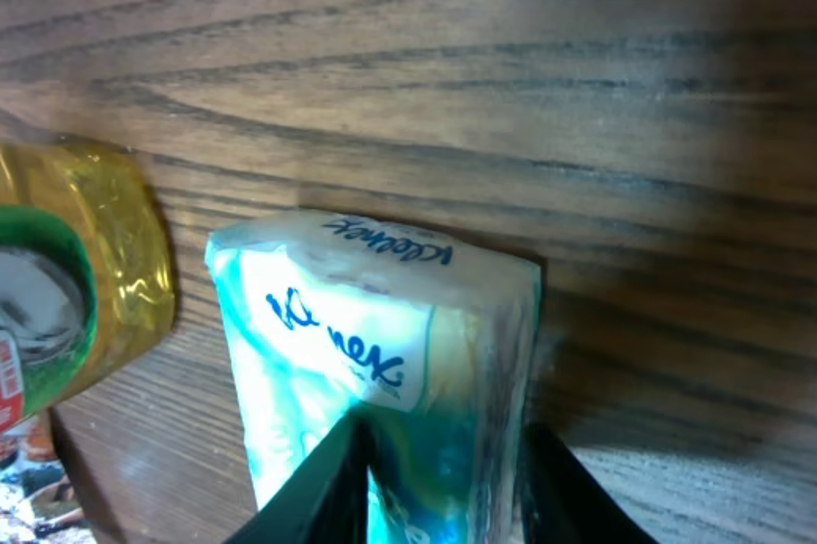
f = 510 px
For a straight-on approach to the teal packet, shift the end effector 1 cm to the left and 3 cm up.
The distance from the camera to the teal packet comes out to 8 cm.
